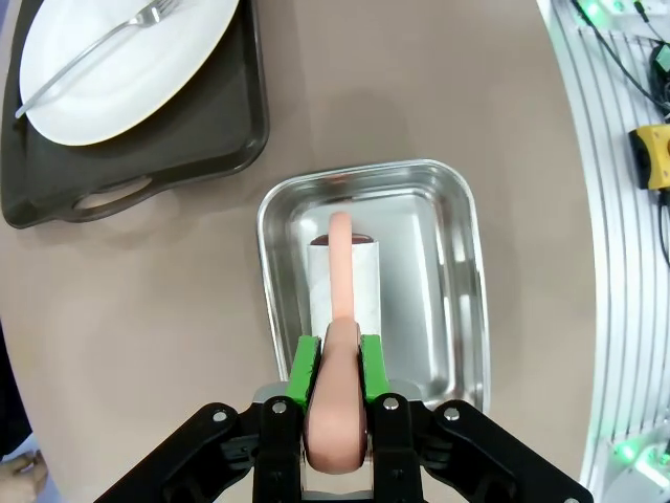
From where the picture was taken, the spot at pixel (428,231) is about 26.4 centimetres away.
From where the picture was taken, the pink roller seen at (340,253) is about 17.9 centimetres away.
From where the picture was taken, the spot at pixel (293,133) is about 26.8 centimetres away.
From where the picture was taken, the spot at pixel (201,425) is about 9.5 centimetres away.
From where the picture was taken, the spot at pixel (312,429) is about 10.3 centimetres away.
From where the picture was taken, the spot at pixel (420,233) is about 26.5 centimetres away.
